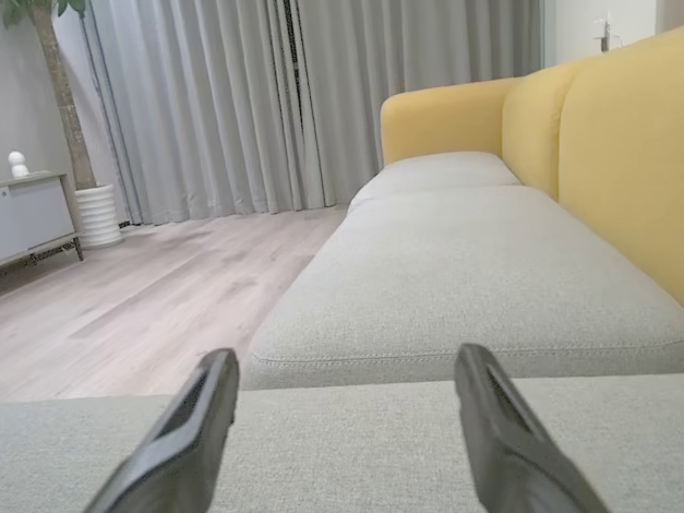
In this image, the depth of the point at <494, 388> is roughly 9.3 centimeters.
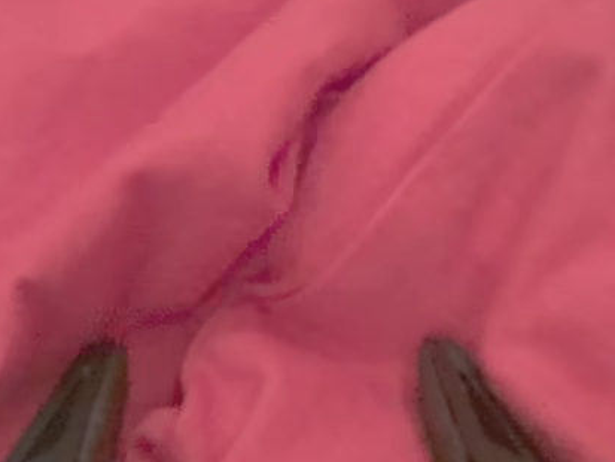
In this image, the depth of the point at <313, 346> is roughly 9.7 centimeters.
